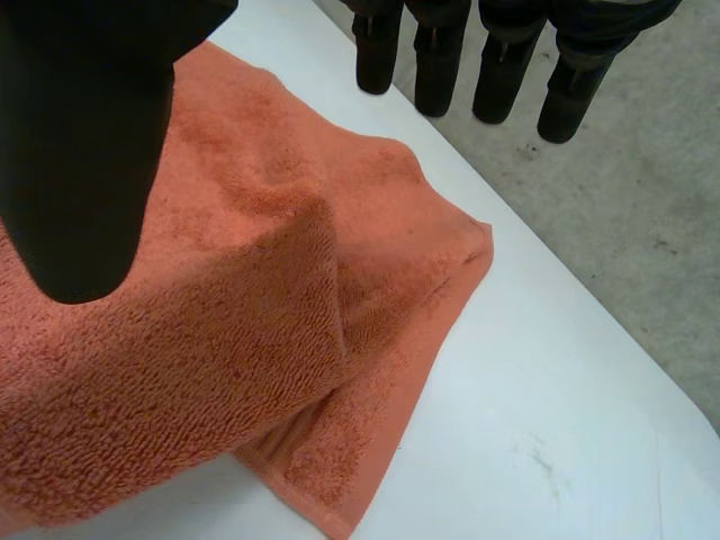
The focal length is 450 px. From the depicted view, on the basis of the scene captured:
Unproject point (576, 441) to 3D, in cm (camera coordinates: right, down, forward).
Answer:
(17.2, 13.7, 34.3)

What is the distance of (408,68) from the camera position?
0.647 m

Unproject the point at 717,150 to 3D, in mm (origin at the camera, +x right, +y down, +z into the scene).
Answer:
(414, -133, 503)

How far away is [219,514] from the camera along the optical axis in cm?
16.7

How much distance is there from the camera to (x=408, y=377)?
269 millimetres

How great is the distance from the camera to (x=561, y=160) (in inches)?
23.41

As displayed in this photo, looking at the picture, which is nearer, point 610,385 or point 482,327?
point 482,327

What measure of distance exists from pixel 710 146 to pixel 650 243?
12.7 centimetres

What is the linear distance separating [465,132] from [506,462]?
497mm

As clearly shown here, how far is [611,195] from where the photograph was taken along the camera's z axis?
1.884ft

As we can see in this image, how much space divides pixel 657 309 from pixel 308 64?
545 mm

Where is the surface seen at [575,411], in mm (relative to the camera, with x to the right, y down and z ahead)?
(185, 122, 371)

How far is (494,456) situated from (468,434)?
2.2cm

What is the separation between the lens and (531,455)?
0.298m

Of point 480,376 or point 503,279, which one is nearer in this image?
point 480,376

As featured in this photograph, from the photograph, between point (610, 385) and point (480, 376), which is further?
point (610, 385)

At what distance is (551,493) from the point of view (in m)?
0.286

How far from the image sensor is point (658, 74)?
1.680 feet

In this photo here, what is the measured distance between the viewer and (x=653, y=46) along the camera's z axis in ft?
1.667

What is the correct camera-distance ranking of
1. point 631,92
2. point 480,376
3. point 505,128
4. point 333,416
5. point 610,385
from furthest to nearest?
point 505,128
point 631,92
point 610,385
point 480,376
point 333,416

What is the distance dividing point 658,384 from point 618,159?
0.944 ft

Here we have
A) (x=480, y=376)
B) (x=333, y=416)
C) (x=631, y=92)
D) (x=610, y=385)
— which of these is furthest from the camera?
(x=631, y=92)

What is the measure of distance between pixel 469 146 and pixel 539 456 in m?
0.468
